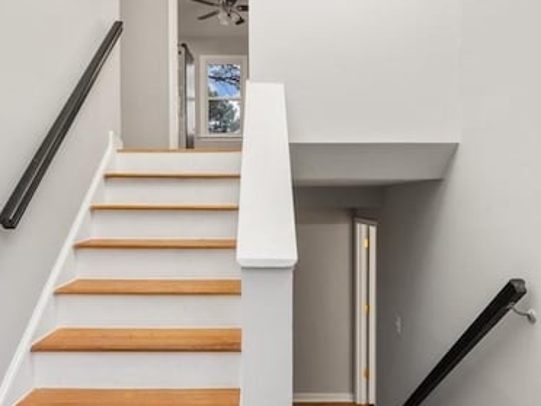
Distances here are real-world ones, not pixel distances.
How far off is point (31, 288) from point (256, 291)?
1074 mm

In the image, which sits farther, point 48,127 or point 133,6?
point 133,6

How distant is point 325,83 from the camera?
8.58ft

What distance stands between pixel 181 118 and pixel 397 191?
12.8 ft

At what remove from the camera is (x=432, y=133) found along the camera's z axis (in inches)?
100

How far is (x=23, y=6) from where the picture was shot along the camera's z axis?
1.88 metres

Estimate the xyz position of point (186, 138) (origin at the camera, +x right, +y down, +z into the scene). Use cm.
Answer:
(-125, -96, 707)

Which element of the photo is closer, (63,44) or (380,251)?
(63,44)

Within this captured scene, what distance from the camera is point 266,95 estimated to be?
218 centimetres

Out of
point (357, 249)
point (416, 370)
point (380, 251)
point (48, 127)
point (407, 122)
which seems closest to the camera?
point (48, 127)

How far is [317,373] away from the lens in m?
5.65

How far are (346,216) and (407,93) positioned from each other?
3.15 meters

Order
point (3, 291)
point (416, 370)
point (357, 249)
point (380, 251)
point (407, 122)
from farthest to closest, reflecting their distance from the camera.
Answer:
point (357, 249) > point (380, 251) > point (416, 370) > point (407, 122) > point (3, 291)

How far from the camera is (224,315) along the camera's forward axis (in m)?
2.04

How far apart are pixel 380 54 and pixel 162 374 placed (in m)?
1.96

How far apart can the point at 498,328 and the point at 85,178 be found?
7.02 ft

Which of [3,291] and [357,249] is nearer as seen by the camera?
[3,291]

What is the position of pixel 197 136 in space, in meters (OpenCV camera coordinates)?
(-1.12, -1.02, 7.20)

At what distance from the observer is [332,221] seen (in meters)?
5.64

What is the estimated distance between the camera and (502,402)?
6.34 feet

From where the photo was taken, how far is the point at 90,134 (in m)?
2.68

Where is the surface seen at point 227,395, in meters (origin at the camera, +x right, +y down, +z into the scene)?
(-0.16, 0.71, 1.75)

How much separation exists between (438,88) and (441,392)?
1655 mm
